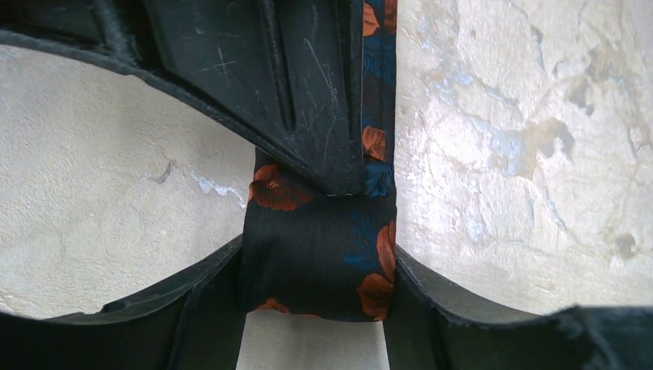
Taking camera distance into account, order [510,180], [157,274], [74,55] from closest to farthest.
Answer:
[74,55]
[157,274]
[510,180]

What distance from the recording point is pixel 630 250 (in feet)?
0.556

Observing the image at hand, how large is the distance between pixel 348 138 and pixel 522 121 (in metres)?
0.118

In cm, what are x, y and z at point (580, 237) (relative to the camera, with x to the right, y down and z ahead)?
(12.7, 2.6, 16.8)

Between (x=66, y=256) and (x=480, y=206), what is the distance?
7.66 inches

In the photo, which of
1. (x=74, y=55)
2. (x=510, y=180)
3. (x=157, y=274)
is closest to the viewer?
(x=74, y=55)

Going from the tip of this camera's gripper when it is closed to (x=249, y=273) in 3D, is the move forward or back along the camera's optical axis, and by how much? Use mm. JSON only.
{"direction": "back", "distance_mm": 30}

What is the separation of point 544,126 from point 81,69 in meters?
0.234

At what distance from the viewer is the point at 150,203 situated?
152mm

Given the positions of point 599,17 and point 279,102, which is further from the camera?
point 599,17

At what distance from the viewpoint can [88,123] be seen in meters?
0.154

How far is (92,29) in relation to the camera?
3.07 inches

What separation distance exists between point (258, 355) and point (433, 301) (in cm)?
10.3

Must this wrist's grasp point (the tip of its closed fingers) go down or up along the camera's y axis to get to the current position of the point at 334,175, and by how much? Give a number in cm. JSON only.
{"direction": "up", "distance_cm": 2.8}

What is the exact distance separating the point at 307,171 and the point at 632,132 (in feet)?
0.608

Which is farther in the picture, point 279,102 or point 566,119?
point 566,119

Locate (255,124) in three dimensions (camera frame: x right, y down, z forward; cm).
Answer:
(-2.3, -1.9, 10.0)

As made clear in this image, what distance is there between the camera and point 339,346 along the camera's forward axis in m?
0.151

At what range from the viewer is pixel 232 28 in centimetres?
8.7

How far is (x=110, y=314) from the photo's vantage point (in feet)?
0.212

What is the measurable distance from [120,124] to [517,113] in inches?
7.83

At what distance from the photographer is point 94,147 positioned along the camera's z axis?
153 millimetres

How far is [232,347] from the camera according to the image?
11.4 cm

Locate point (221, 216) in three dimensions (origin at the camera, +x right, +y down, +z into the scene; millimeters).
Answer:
(-51, 14, 154)

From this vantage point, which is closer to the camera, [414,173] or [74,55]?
[74,55]

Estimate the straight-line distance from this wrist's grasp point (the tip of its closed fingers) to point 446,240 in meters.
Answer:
0.065

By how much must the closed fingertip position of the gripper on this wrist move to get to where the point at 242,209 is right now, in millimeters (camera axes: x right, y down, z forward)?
(-34, -14, 7)
